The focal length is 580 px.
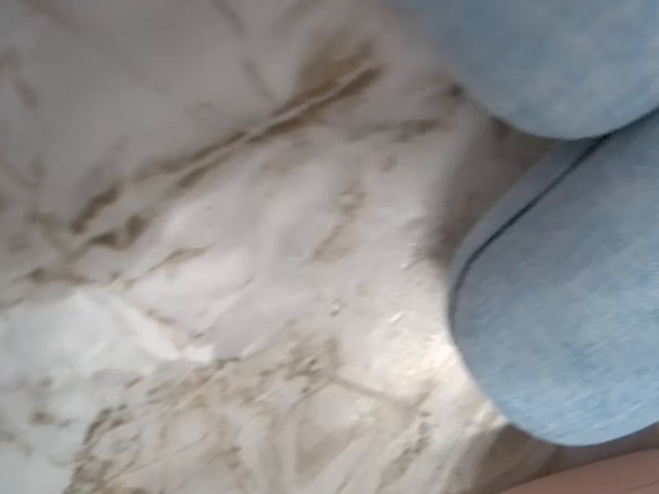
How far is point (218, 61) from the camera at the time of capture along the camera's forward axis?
125 millimetres

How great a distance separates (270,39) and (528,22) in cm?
5.5

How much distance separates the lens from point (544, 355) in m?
0.103

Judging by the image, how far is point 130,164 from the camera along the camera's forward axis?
0.440 ft

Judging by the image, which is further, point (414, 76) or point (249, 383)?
point (249, 383)

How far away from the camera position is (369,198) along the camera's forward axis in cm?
13.2

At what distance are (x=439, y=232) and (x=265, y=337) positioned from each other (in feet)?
0.162

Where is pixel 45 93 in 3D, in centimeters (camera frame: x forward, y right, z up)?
(13.0, -5.7, 2.9)

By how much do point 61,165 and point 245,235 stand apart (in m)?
0.040

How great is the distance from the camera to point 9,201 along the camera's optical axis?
140mm

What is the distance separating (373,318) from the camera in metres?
0.143

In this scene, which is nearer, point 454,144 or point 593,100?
point 593,100

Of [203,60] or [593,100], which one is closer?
[593,100]

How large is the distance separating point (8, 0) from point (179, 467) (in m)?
0.111

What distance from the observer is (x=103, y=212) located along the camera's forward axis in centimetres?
13.9

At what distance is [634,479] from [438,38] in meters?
0.122

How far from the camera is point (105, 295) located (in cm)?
14.7

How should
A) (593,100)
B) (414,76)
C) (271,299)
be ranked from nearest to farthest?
(593,100) → (414,76) → (271,299)

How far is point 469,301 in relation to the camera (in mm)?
105

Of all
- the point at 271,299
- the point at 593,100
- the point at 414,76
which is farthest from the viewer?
the point at 271,299

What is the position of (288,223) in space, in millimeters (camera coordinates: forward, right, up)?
(136, -8, 5)

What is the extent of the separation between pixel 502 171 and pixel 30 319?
0.116 metres

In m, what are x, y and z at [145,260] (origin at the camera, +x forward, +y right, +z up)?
(0.142, -0.041, -0.003)
